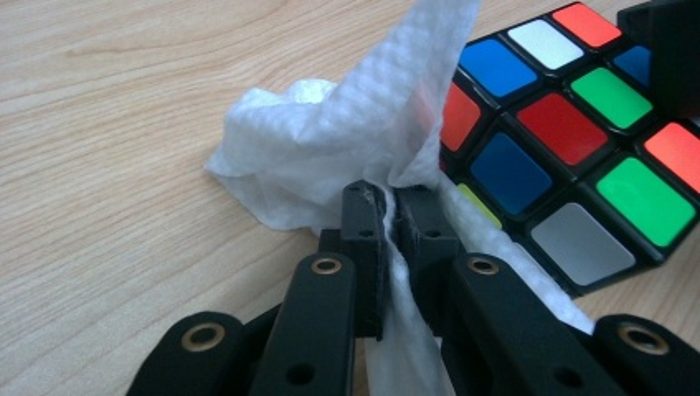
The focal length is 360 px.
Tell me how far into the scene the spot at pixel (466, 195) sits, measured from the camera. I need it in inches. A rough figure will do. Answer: In camera coordinates, the spot at pixel (466, 195) has a depth of 3 inches.
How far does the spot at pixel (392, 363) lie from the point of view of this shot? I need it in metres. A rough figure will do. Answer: The z-distance from the camera to the spot at pixel (392, 363) is 0.07 metres.
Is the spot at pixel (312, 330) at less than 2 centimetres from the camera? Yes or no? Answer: No.
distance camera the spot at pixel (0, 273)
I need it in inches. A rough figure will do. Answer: Looking through the camera, the spot at pixel (0, 273) is about 4 inches away.
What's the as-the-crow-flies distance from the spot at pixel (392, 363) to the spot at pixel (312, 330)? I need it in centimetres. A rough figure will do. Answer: The distance from the spot at pixel (392, 363) to the spot at pixel (312, 330) is 3 centimetres.
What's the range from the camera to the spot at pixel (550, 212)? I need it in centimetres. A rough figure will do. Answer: The range from the camera to the spot at pixel (550, 212) is 7 centimetres.
